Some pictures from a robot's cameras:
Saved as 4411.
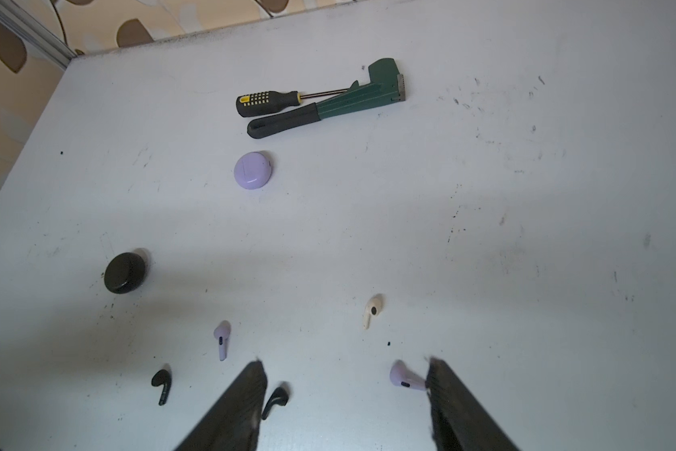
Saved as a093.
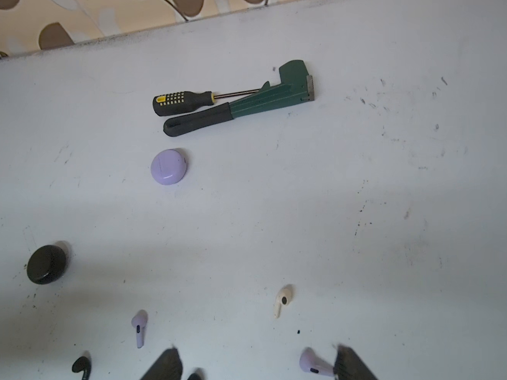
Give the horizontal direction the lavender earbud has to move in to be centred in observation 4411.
Right.
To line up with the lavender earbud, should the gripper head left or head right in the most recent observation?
Left.
